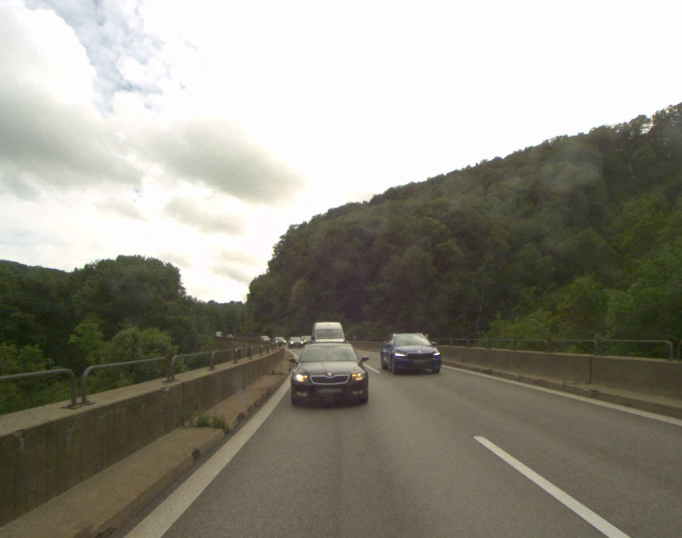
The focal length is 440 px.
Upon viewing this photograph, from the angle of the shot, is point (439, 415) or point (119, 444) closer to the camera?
point (119, 444)

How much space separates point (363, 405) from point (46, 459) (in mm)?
7653

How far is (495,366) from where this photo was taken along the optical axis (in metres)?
16.8

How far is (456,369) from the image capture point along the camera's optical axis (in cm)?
1937

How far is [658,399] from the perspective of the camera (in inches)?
328

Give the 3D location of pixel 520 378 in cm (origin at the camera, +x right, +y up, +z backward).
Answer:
(545, -333, -1300)

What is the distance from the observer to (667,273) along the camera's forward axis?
2630 centimetres

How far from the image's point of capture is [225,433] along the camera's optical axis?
6.91 meters

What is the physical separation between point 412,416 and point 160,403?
5.07 meters

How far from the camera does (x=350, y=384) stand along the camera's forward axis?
10826 mm

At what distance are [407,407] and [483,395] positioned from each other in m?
2.75

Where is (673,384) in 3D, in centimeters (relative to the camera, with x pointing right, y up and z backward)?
(626, -217, -801)

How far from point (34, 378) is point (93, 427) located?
34.9m

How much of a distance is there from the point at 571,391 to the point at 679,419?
3.74 m

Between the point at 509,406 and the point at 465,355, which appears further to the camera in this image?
the point at 465,355

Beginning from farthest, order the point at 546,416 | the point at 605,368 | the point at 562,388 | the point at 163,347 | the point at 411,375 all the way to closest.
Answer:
the point at 163,347, the point at 411,375, the point at 562,388, the point at 605,368, the point at 546,416

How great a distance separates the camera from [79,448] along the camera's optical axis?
4.13 m

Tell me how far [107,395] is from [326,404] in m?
49.8

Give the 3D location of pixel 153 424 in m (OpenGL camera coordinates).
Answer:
(-2.56, -2.12, -5.80)

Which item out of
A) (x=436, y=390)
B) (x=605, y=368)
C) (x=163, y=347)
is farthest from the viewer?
(x=163, y=347)

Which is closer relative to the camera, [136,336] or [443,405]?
[443,405]

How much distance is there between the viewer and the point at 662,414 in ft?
24.4

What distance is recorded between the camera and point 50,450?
3.71 meters
